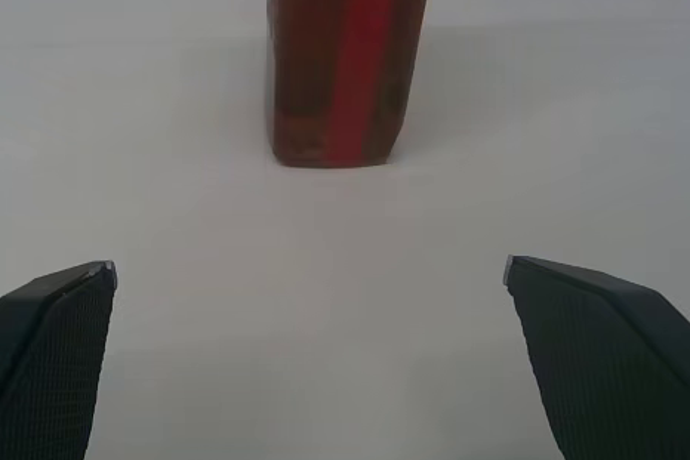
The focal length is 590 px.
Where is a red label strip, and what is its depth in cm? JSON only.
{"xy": [350, 95], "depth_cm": 17.4}
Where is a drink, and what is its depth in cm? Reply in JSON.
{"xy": [307, 11], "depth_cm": 15.6}
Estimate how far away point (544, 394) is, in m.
0.09
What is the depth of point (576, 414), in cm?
8.1
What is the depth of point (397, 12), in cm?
15.7
